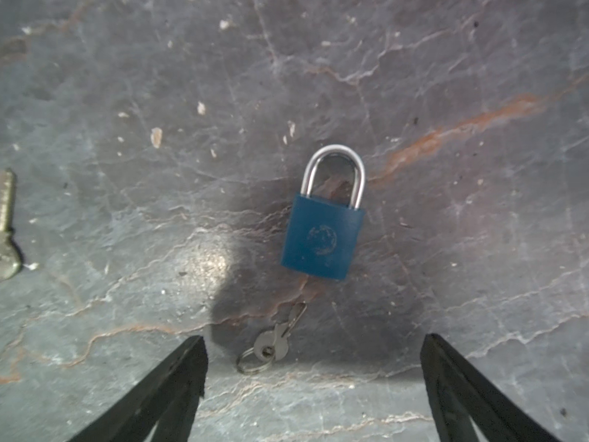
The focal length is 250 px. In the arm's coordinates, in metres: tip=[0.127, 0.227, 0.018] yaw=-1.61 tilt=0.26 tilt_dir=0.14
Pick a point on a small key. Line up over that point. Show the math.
Small key: at (274, 344)
Spot straight below the gripper: (313, 335)
Gap right in the image: about -0.017 m
Gap up in the image: about -0.005 m
Image right, in the arm's axes = (cos(yaw), sin(yaw)) = (cos(-1.61), sin(-1.61)) = (-0.039, -0.999)
Image up, in the arm's axes = (-sin(yaw), cos(yaw)) = (0.999, -0.039)
Move = gap right * image right + gap up * image up = -0.017 * (-0.039, -0.999) + (-0.005) * (0.999, -0.039) = (-0.004, 0.017) m
New position = tip + move = (0.127, 0.227) + (-0.004, 0.017) = (0.123, 0.244) m
Distance to move = sqrt((-0.004)^2 + 0.017^2) = 0.017 m
Lined up before the move (within 0.02 m)? 0.017 < 0.02, so yes
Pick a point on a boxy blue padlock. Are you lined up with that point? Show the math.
Boxy blue padlock: at (323, 237)
Spot straight below the gripper: (313, 335)
Gap right in the image: about 0.003 m
Gap up in the image: about 0.044 m
Image right, in the arm's axes = (cos(yaw), sin(yaw)) = (cos(-1.61), sin(-1.61)) = (-0.039, -0.999)
Image up, in the arm's axes = (-sin(yaw), cos(yaw)) = (0.999, -0.039)
Move = gap right * image right + gap up * image up = 0.003 * (-0.039, -0.999) + 0.044 * (0.999, -0.039) = (0.044, -0.005) m
New position = tip + move = (0.127, 0.227) + (0.044, -0.005) = (0.171, 0.222) m
Distance to move = sqrt(0.044^2 + (-0.005)^2) = 0.044 m
Lined up (within 0.02 m)? 0.044 >= 0.02, so no
